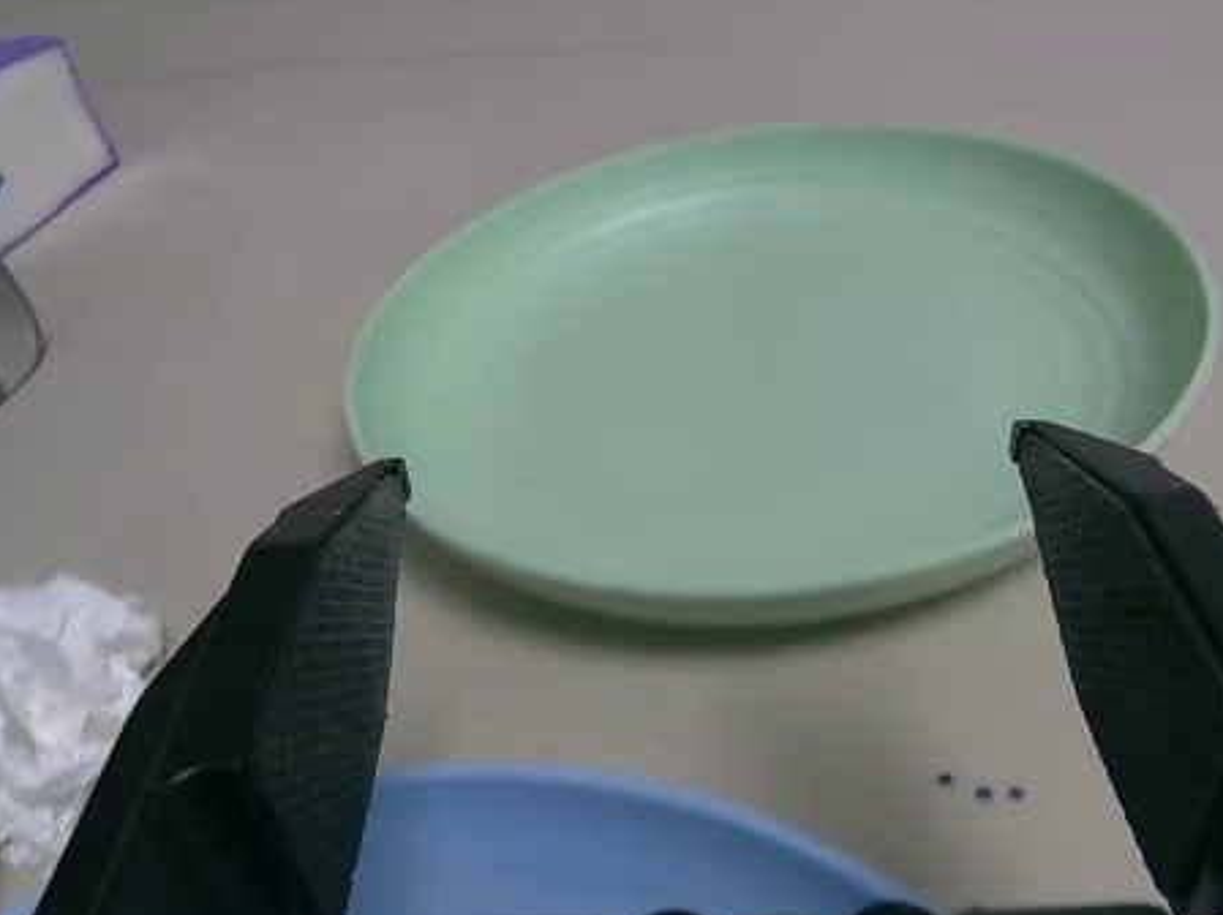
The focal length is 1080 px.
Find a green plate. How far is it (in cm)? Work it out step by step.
Position in the image: (793, 358)
Opposite edges: (355, 448), (1215, 305)
Span in the image = sqrt((1215 - 355)**2 + (448 - 305)**2) = 872 px
Actual span ~ 19.3 cm
Distance = focal length * actual span / span in the image = 1080 * 19.3 / 872 = 23.9 cm
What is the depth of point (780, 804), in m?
0.181
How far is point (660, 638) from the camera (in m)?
0.213
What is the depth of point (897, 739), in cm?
18.7
